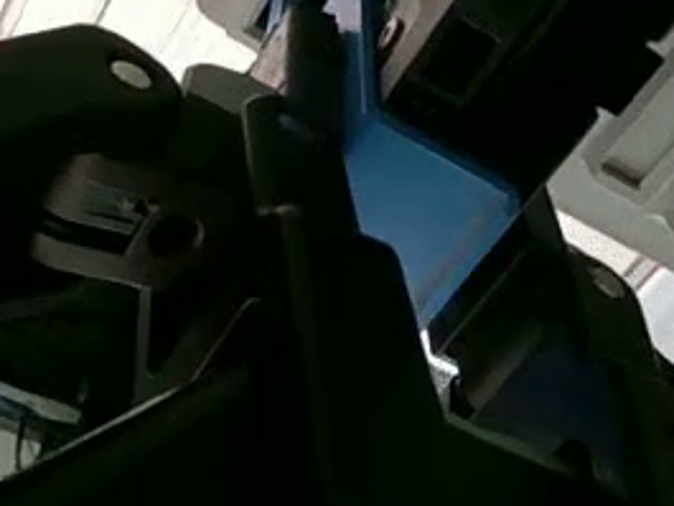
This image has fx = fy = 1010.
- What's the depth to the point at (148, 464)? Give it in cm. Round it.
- Its depth is about 8 centimetres.
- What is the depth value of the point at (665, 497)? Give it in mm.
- It's roughly 87 millimetres from the lens.
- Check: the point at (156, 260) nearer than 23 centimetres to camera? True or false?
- True
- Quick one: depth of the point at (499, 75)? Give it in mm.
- Estimated at 118 millimetres.
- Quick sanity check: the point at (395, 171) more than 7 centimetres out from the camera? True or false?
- True
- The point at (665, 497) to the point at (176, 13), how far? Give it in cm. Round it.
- Just about 21 centimetres.
